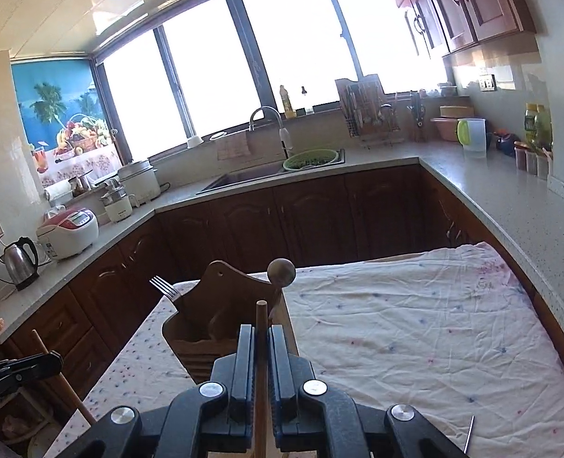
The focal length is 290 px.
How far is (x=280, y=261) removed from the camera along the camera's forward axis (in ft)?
1.144

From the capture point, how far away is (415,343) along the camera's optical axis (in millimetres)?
361

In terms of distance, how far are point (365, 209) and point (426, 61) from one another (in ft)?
3.492

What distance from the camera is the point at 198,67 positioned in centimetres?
188.0

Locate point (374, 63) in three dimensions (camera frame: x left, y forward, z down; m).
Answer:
(-0.634, 1.631, -1.121)

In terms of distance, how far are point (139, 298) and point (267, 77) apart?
163.4cm

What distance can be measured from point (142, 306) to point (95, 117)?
168.4 centimetres

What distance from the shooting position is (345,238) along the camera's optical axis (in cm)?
140.1

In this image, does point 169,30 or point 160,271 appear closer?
point 160,271

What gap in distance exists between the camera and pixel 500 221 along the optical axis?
498mm

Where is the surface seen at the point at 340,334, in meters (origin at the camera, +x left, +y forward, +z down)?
(-0.094, 0.424, 0.162)

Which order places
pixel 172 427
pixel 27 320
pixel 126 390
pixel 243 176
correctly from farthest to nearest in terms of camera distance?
pixel 243 176, pixel 27 320, pixel 126 390, pixel 172 427

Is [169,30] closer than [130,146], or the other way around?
[169,30]

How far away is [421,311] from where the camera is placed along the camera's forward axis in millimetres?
416

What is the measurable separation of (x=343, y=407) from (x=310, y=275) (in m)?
0.533

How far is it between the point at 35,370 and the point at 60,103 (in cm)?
230.7

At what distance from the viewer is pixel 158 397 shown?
368mm

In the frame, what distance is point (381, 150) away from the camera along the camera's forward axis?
1403 millimetres

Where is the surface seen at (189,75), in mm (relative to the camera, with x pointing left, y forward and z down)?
(675, 1914, -1206)

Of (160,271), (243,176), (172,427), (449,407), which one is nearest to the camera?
(172,427)

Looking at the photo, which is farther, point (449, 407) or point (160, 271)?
point (160, 271)

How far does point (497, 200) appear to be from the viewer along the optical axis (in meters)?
0.586

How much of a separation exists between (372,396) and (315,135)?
1627mm
